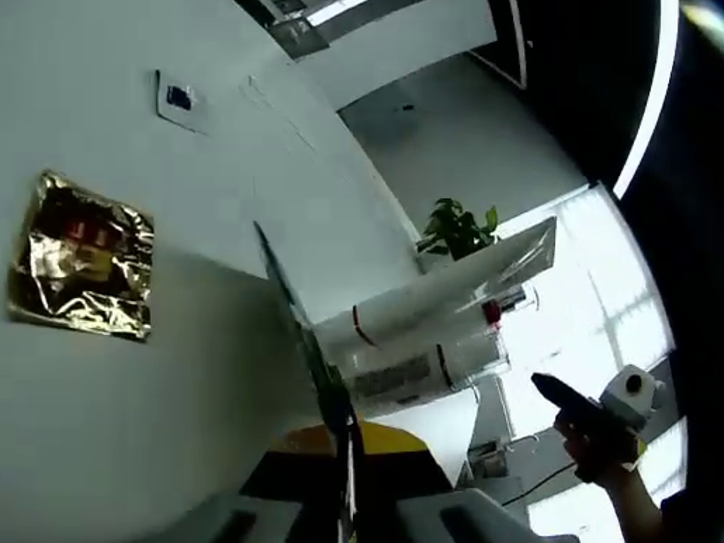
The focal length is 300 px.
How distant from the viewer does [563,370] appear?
1942 millimetres

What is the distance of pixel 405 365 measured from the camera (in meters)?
0.182

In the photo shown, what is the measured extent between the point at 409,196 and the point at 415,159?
448 mm

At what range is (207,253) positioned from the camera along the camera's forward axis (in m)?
0.146

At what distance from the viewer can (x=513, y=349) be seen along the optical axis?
2184 mm

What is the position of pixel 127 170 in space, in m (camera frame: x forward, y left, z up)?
(0.109, 0.117, 0.054)

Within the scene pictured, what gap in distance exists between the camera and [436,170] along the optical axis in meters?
2.824

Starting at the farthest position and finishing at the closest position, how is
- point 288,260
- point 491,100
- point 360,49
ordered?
point 491,100 → point 360,49 → point 288,260

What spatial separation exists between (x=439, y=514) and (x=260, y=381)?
11.8cm

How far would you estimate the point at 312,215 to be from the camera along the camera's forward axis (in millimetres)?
315

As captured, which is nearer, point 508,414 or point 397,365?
point 397,365

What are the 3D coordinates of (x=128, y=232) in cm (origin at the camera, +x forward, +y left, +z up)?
(9.9, 10.1, 1.9)

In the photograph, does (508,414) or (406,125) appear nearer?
(508,414)

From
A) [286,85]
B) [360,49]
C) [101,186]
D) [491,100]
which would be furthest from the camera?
[491,100]

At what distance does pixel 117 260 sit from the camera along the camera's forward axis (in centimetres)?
9.0

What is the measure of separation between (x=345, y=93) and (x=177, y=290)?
3.064 metres

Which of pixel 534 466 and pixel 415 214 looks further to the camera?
pixel 415 214

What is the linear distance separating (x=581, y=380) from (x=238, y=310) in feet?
8.801

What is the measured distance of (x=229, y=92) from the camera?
0.255m

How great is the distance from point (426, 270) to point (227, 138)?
2.996 feet

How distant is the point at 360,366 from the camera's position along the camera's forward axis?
0.204 m

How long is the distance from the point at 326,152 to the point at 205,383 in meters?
0.501

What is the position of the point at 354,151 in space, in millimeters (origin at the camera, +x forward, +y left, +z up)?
(918, 17, 394)
